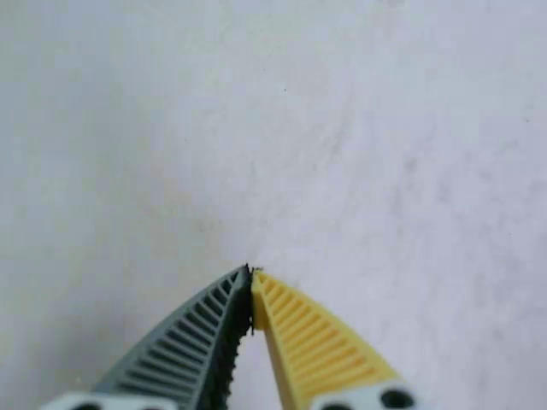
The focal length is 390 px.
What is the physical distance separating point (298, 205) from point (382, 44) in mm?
118

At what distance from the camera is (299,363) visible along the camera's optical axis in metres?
0.090

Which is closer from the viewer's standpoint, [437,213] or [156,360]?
[156,360]

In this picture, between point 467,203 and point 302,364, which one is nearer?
point 302,364

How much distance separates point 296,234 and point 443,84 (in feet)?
0.417

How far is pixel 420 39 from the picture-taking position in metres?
0.240

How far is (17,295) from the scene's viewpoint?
19.2 centimetres

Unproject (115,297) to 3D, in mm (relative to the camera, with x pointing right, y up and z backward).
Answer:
(-78, -45, -191)

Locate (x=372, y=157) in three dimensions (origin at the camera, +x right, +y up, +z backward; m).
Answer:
(0.054, 0.027, -0.213)

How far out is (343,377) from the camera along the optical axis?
0.276 feet

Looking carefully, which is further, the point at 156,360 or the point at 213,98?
the point at 213,98

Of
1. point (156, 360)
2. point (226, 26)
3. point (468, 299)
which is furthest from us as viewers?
point (226, 26)

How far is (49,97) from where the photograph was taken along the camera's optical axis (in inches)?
9.06

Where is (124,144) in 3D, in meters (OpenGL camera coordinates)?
(-0.085, 0.035, -0.219)

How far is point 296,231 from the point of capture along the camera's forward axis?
7.85 inches

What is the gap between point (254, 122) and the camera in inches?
8.74

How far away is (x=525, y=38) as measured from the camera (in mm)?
240

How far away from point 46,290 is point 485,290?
21.6cm

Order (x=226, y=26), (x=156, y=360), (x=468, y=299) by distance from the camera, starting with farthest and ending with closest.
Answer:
1. (x=226, y=26)
2. (x=468, y=299)
3. (x=156, y=360)

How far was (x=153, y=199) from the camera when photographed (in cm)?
20.7

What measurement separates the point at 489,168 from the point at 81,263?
22.0cm

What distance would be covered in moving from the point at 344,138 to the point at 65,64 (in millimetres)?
176

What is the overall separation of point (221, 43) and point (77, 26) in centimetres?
9.5
